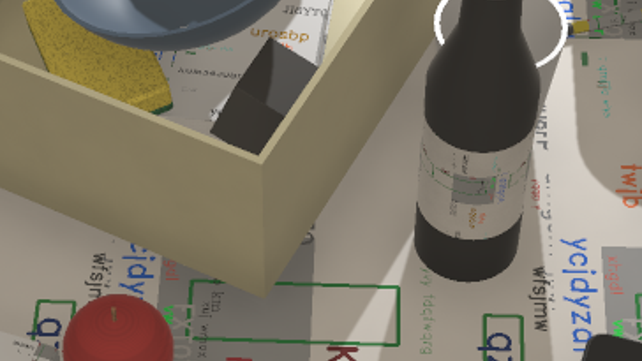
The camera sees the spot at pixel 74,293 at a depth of 1160 millimeters.
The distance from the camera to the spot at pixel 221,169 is 1086 millimeters.
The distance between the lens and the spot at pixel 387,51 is 1201 millimeters.
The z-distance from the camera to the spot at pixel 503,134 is 1069 millimeters.
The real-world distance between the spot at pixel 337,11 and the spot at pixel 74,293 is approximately 265 millimeters.
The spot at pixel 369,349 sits 1137 millimeters from the camera.
